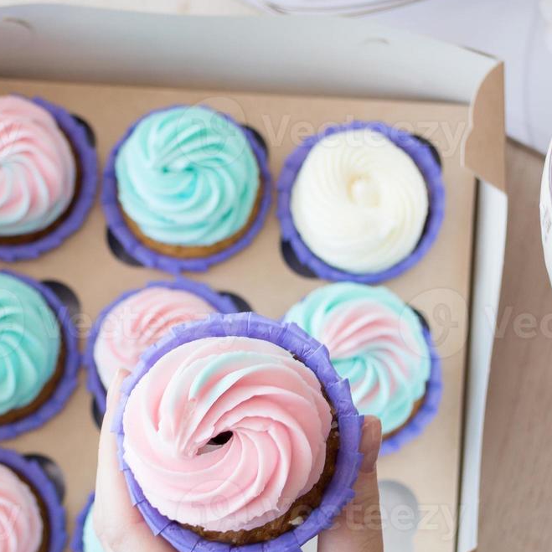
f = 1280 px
the white frosted cupcake near (361, 202) width, estimated ... 6.7 centimetres
Distance (the purple cupcake liner near (335, 399), the cupcake near (239, 438)) ... 3.3 centimetres
camera depth of the purple cupcake liner near (335, 399) ... 37.0 centimetres
the white frosted cupcake near (361, 202) camera range ... 50.5 centimetres
